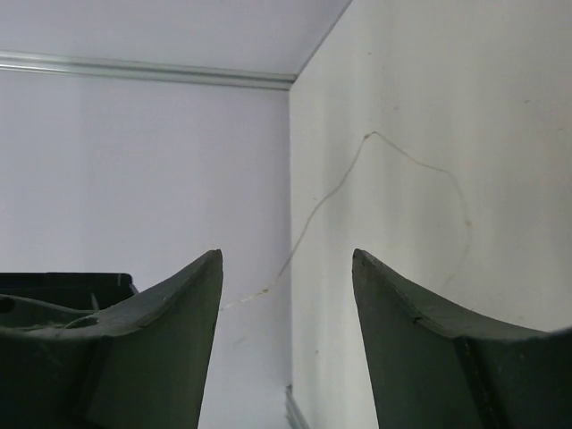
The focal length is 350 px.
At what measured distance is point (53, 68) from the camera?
69.6 centimetres

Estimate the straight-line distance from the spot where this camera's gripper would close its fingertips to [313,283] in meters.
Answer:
0.508

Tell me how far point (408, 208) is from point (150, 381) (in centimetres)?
31.3

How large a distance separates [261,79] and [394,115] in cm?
51.1

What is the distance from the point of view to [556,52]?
200 millimetres

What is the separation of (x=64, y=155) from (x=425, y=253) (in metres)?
0.740

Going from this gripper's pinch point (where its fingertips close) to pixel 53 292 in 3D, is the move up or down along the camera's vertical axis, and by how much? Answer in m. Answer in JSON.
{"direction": "down", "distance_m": 0.028}

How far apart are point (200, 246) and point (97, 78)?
42.1 cm

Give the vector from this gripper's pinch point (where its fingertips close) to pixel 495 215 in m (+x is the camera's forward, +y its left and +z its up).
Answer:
(0.093, -0.145, 0.018)

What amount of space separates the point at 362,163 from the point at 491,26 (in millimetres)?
216

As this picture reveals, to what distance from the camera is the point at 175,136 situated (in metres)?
0.780

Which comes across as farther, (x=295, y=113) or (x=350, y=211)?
(x=295, y=113)

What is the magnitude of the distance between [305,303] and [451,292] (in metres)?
0.439

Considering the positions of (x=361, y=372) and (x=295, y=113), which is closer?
(x=361, y=372)

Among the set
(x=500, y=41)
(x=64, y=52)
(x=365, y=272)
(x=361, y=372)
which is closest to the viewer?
(x=365, y=272)

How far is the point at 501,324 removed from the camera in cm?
7.2

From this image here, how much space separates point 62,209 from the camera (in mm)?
727

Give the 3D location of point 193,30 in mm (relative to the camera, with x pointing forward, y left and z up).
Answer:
(595, 166, 320)

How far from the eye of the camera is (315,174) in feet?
2.079

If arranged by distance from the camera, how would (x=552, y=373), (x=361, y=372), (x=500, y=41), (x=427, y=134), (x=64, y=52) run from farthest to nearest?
1. (x=64, y=52)
2. (x=361, y=372)
3. (x=427, y=134)
4. (x=500, y=41)
5. (x=552, y=373)

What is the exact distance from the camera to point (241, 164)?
2.681ft

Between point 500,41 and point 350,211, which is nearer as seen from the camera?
point 500,41

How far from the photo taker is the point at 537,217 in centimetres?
21.1

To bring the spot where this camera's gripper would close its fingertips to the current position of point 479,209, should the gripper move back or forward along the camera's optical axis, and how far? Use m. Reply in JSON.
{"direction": "forward", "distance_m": 0.107}

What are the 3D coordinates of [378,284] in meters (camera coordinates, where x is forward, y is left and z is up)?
(0.105, -0.027, -0.020)

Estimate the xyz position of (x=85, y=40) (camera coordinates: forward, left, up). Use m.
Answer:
(0.629, 0.373, 0.321)

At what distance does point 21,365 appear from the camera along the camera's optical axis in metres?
0.043
